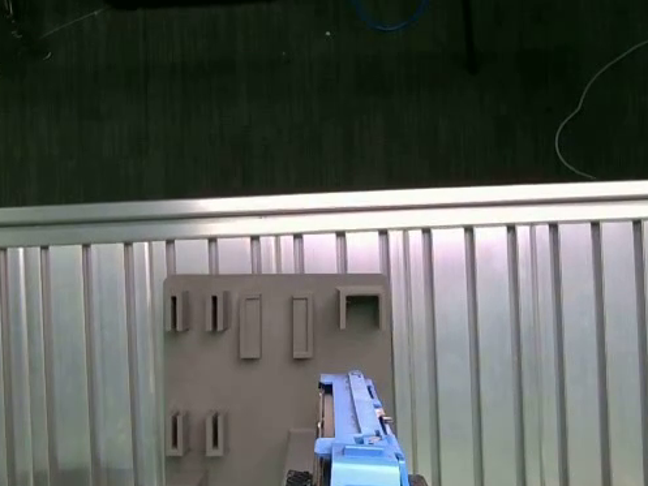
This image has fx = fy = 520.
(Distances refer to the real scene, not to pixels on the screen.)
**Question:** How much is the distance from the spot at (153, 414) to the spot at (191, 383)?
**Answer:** about 2.0 inches

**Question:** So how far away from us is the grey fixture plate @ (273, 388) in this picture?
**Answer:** about 18.1 inches

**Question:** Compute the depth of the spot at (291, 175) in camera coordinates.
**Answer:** about 51.9 inches

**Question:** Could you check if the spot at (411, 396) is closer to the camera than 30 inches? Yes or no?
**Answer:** yes

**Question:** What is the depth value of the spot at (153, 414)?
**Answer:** about 18.5 inches

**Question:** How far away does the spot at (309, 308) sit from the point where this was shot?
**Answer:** about 18.0 inches

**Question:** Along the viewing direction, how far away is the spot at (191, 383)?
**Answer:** about 18.2 inches

